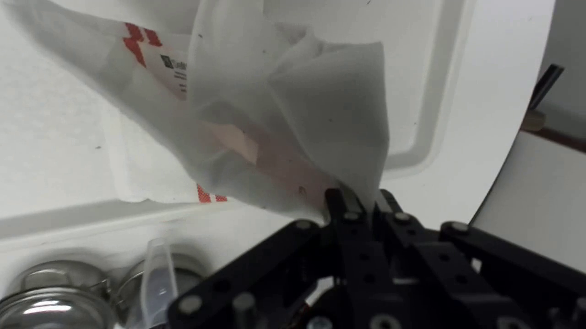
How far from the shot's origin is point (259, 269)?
0.10m

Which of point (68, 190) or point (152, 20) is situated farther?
point (68, 190)

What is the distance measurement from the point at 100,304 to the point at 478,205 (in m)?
0.48

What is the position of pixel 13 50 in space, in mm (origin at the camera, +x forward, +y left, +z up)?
(225, 188, 77)

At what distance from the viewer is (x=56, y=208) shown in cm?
28.4

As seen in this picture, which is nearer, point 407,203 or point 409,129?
point 409,129

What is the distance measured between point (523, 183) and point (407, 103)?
74.3 cm

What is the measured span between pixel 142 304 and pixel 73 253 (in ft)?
0.28

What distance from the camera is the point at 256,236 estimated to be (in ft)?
1.22

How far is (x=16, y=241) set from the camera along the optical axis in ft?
0.89

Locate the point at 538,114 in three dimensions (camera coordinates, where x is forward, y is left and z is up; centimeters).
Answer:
(62.0, -45.2, 9.5)

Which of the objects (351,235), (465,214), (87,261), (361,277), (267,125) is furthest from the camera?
(465,214)

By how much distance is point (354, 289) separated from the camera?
85mm

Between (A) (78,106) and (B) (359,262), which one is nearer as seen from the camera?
(B) (359,262)

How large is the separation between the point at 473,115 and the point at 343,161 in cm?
30.5

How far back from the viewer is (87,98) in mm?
253

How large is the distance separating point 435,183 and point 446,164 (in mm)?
28

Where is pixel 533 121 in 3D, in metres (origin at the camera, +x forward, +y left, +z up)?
(0.608, -0.433, 0.081)

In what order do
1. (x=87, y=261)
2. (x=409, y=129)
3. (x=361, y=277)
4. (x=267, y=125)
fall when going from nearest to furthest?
(x=361, y=277) < (x=267, y=125) < (x=87, y=261) < (x=409, y=129)

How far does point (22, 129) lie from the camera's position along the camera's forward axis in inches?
9.78

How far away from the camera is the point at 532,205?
2.874 feet

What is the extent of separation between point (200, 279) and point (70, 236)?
4.94 inches

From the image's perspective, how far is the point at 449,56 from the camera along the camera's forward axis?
0.33m
